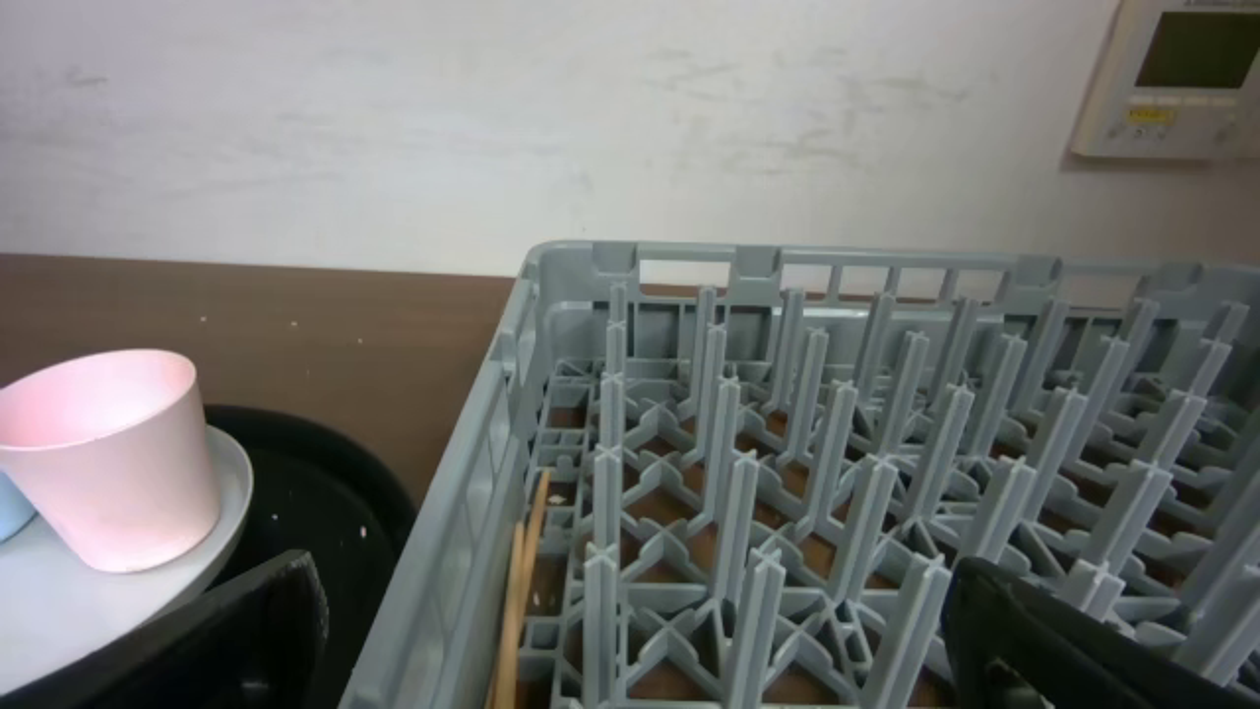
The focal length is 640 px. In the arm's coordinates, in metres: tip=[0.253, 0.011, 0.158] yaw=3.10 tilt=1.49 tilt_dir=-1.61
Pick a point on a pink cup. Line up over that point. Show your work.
Pink cup: at (125, 402)
Going straight down, the gripper lands: below the picture
Gap right in the picture ≈ -0.239 m
Gap up in the picture ≈ 0.186 m
Picture right, in the arm's axes = (cos(yaw), sin(yaw)) = (cos(3.10), sin(3.10)) = (-0.999, 0.042)
Picture up, in the arm's axes = (-sin(yaw), cos(yaw)) = (-0.042, -0.999)
Move = gap right · picture right + gap up · picture up = -0.239 · (-0.999, 0.042) + 0.186 · (-0.042, -0.999) = (0.231, -0.196) m
Target = tip + move = (0.253, 0.011) + (0.231, -0.196) = (0.484, -0.185) m
Distance to move = √(0.231² + (-0.196)²) = 0.303 m
Already lined up (within 0.02 m)? 0.303 ≥ 0.02, so no
